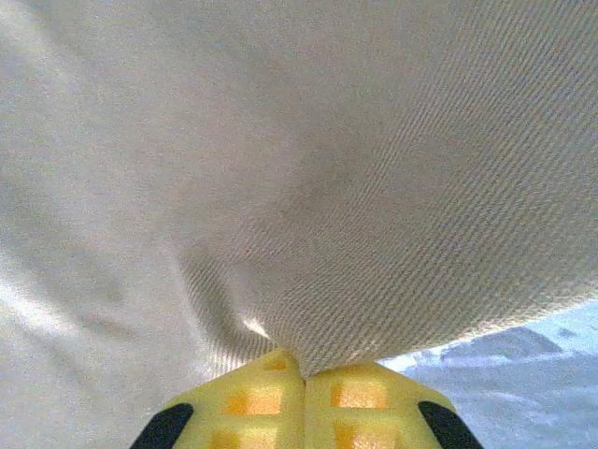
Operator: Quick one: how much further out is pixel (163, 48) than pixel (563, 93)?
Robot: Approx. 3.2 cm
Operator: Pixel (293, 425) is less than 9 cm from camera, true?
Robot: Yes
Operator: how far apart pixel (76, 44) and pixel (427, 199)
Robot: Approx. 12.7 cm
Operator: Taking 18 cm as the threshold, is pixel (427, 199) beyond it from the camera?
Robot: No
